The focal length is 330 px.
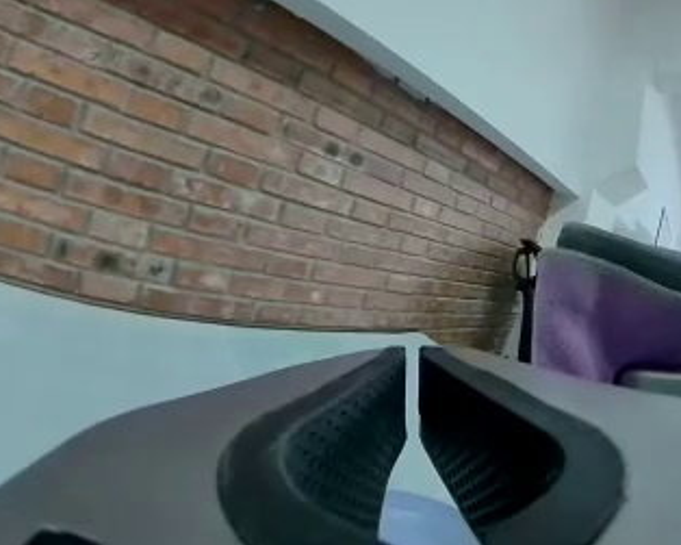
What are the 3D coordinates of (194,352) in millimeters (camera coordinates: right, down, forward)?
(-260, 148, 595)

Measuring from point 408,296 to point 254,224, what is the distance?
52.2 centimetres

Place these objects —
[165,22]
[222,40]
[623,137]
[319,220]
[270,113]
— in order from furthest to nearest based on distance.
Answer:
[623,137] → [319,220] → [270,113] → [222,40] → [165,22]

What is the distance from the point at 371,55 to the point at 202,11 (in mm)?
360

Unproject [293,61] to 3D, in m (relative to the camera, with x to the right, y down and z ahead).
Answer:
(-0.116, -0.434, 0.604)

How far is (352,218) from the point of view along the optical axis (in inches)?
32.17

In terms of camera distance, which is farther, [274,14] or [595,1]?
[595,1]

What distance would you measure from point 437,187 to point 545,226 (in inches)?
29.37

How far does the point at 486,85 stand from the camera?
707mm

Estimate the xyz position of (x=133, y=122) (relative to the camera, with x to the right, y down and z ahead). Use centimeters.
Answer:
(-38.7, -24.5, 52.2)

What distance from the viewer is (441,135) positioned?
86.1cm

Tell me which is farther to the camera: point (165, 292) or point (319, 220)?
point (319, 220)

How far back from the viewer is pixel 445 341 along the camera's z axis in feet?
3.859

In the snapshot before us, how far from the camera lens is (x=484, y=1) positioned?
60.1 cm

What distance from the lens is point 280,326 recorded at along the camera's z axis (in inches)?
32.23

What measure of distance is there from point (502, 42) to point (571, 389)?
0.971 metres

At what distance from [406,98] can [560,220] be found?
0.972 metres

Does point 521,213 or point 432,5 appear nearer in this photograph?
point 432,5

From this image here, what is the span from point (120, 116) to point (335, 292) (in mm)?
610

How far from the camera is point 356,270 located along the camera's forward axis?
0.875 m

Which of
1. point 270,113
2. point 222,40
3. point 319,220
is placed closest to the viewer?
point 222,40

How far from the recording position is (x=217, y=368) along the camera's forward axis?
0.579 meters

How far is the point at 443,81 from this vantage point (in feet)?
2.095
